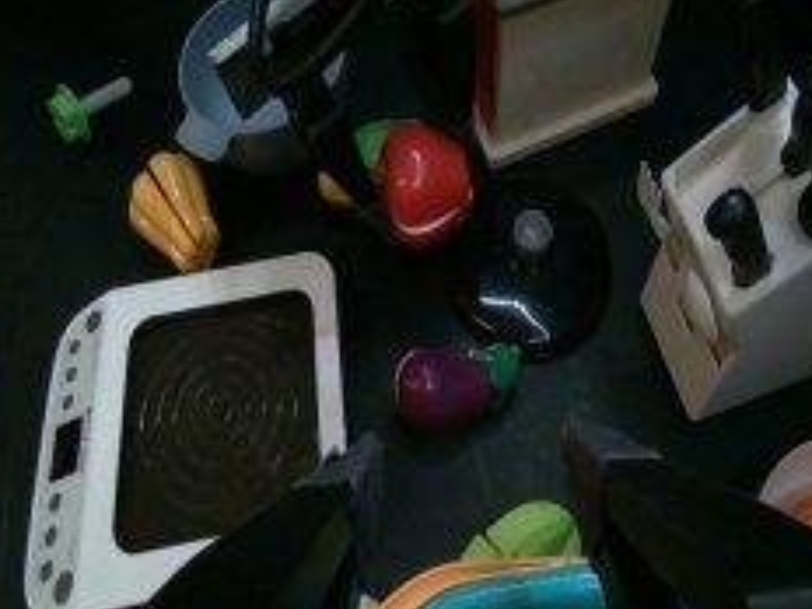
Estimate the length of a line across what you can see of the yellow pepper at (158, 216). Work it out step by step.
True span ≈ 5.5 cm
Edges: (131, 226), (207, 201)
Apparent span = √((207 - 131)² + (226 - 201)²) = 80 px
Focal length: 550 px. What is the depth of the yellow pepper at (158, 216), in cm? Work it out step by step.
Depth = focal length · true span / apparent span = 550 · 5.5 / 80 = 37.8 cm
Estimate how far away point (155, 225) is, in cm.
38.3
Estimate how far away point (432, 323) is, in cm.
38.6
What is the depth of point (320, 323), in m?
0.345
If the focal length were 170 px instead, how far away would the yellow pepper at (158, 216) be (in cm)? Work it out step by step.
Depth = focal length · true span / apparent span = 170 · 5.5 / 80 = 11.7 cm
